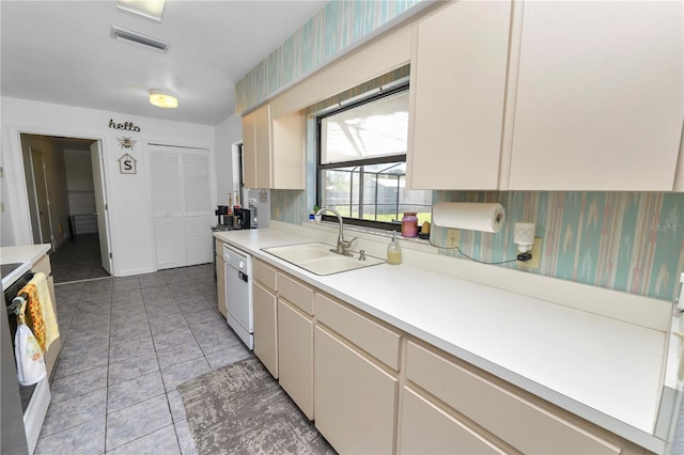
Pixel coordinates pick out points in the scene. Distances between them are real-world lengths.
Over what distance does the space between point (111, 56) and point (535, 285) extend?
3.39 m

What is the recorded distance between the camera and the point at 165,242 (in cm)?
451

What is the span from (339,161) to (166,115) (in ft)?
10.9

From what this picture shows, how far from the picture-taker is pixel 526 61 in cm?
86

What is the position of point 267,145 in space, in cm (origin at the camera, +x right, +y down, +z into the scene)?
(-66, -73, 245)

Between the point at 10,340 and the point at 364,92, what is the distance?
2.19 meters

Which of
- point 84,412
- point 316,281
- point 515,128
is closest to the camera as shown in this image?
point 515,128

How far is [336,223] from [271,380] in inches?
50.0

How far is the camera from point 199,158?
466cm

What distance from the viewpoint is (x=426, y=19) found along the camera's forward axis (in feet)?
3.68

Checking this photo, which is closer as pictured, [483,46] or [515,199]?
[483,46]

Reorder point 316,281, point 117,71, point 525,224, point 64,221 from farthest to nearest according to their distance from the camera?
point 64,221, point 117,71, point 316,281, point 525,224

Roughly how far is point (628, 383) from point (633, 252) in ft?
1.64

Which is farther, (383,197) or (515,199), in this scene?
(383,197)

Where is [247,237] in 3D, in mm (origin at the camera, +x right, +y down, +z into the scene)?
(-882, 95, 2568)

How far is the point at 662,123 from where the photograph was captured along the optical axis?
67cm

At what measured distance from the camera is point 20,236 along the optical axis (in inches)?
135

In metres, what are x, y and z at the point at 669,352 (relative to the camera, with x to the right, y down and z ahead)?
(0.71, 0.27, 0.60)

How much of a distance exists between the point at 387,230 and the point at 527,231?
924mm

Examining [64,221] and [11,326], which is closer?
[11,326]

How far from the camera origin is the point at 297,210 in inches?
107

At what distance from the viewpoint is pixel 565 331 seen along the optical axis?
0.87m

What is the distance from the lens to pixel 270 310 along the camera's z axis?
5.92 feet
